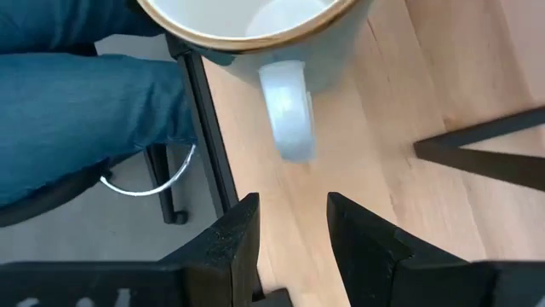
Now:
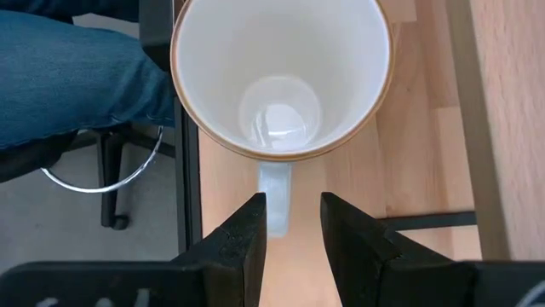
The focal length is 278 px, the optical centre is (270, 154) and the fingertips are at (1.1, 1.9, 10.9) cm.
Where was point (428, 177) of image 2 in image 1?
[496, 72]
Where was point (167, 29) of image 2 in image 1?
out of view
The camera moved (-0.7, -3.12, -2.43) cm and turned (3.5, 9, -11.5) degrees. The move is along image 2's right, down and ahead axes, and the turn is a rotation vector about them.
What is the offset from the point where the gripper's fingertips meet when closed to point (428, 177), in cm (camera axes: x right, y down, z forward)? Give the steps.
In image 1: (496, 72)
Lens distortion: small
Without the rotation = (496, 72) rotated by (-3.5, -9, 11.5) degrees = (438, 135)
Parallax in y = 135 - 177 = -42 px
Pixels from centre = 135 - 154 = -19 px
Depth = (focal length * move down - pixels from centre * move ahead) / parallax = (278 * (-3.12) - (-19) * (-2.43)) / (-42) = (-867.36 - 46.17) / (-42) = -913.53 / (-42) = 21.8 cm
Right of the camera ≈ 12.6 cm
Down from the camera ≈ 1.8 cm
Offset = (right, down, depth) - fingertips = (12.6, 1.8, 21.8) - (1.1, 1.9, 10.9) = (11.5, -0.1, 10.9) cm
Would the fingertips close on that exact spot? no
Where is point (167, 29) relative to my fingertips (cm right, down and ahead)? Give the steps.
In image 1: out of view, so can't triangulate
Depth ≈ 18.0 cm
Right of the camera ≈ -6.8 cm
Down from the camera ≈ -8.2 cm
Offset = (right, down, depth) - fingertips = (-6.8, -8.2, 18.0) - (1.1, 1.9, 10.9) = (-7.9, -10.1, 7.1) cm
Would the fingertips close on that exact spot? no
